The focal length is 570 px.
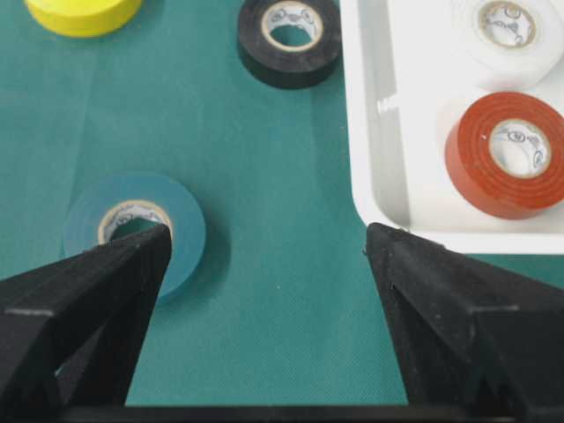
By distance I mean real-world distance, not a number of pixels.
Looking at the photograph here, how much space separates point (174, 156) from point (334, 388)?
15.4 centimetres

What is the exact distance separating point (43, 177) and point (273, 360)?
16.0cm

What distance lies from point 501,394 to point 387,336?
0.22m

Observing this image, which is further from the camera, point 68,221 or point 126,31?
point 126,31

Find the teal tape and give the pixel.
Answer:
(137, 230)

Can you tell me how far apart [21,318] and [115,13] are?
0.30 m

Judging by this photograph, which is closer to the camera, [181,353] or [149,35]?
[181,353]

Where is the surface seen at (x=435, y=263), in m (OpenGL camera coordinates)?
(0.031, -0.009, -0.114)

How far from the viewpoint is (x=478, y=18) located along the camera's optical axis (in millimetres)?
351

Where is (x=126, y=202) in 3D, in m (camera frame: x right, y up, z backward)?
(-0.078, 0.009, -0.295)

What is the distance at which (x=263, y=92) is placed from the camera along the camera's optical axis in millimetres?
345

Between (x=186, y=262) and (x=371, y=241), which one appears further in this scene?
(x=186, y=262)

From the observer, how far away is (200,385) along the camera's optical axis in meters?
0.28

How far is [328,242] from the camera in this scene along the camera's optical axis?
12.39 inches

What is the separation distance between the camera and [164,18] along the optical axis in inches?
14.12

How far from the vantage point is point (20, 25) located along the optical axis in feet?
1.14

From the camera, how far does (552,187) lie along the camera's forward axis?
0.31 metres

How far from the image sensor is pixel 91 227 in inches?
11.37
